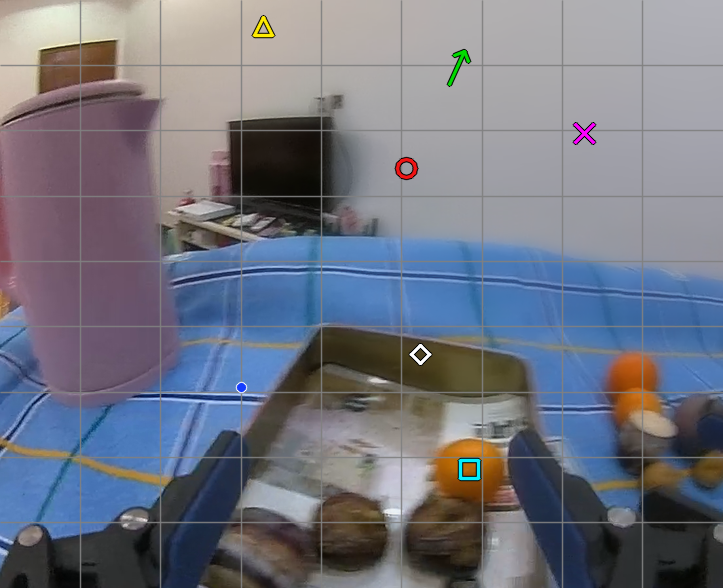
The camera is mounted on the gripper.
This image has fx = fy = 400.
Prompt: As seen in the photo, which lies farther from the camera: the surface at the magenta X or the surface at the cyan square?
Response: The surface at the magenta X

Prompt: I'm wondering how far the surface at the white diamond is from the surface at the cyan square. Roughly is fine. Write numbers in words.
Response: Ten centimetres

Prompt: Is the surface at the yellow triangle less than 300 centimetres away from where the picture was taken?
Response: Yes

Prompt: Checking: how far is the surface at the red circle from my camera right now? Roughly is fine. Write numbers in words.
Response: One hundred sixty centimetres

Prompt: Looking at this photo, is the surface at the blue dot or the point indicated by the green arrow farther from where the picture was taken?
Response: The point indicated by the green arrow

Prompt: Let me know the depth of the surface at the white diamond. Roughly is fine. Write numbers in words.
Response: Twenty-seven centimetres

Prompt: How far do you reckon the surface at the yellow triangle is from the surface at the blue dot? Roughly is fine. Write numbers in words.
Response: Two hundred twenty-seven centimetres

